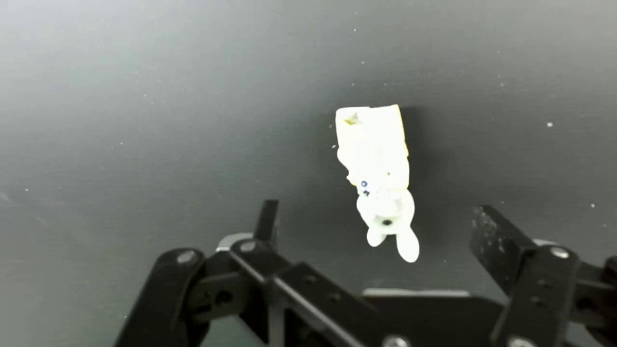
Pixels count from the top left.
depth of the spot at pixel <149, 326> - 8.1 centimeters.
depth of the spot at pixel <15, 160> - 26.1 centimeters.
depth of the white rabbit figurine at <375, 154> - 18.7 centimeters.
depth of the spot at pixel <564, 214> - 21.7 centimeters.
